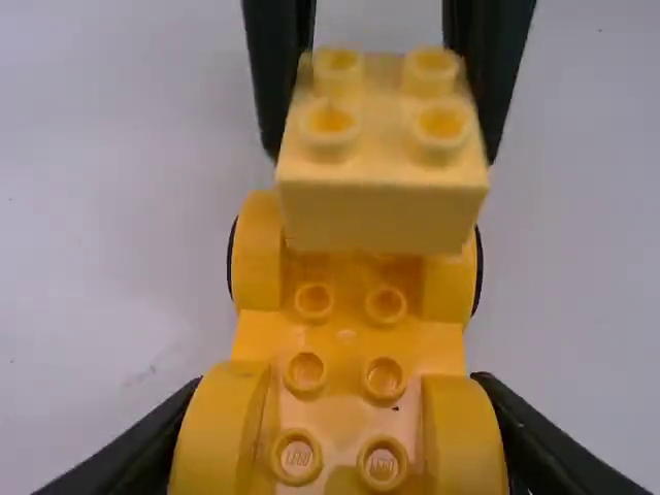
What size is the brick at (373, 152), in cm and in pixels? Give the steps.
Actual span ≈ 3.2 cm
Opposite edges: (279, 152), (485, 152)
Span in the image = 485 - 279 = 206 px
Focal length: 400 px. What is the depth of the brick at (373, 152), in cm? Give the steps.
Distance = focal length * actual span / span in the image = 400 * 3.2 / 206 = 6.2 cm
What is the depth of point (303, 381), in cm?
8.4
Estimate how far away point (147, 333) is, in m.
0.114
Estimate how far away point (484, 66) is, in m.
0.067
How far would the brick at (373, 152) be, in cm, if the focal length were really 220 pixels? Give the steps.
Distance = focal length * actual span / span in the image = 220 * 3.2 / 206 = 3.4 cm
